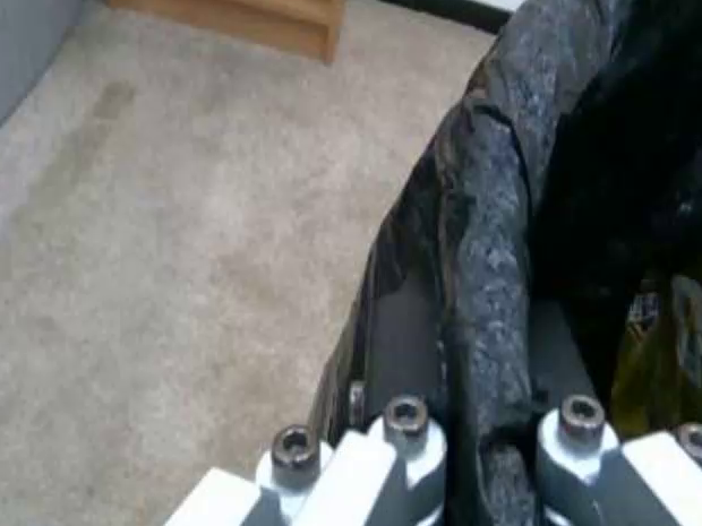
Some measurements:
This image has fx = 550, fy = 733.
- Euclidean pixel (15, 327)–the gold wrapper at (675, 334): 0.578 m
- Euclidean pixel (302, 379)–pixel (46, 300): 0.266 m
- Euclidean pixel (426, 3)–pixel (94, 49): 0.718 m
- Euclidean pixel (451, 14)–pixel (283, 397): 0.963 m
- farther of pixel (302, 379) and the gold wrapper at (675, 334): Pixel (302, 379)
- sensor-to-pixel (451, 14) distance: 1.299 m
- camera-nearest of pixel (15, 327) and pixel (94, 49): Pixel (15, 327)
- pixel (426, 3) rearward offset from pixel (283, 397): 0.729 m
